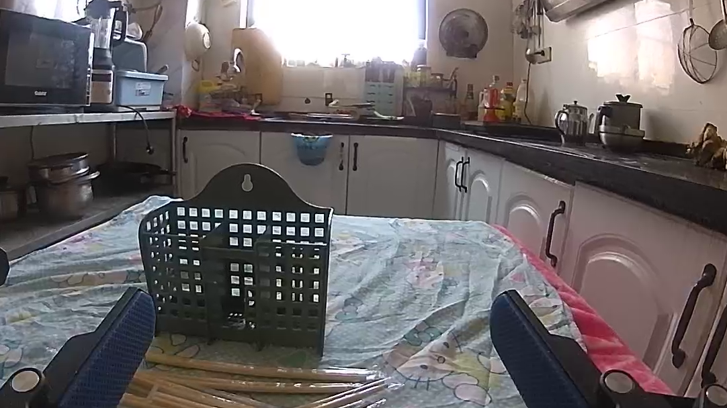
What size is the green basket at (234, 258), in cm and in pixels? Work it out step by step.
True span ≈ 17.5 cm
Edges: (228, 339), (239, 164)
Span in the image = √((239 − 228)² + (339 − 164)²) = 175 px
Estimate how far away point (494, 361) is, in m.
0.336
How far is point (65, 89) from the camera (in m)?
1.054
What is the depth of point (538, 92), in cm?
190.1
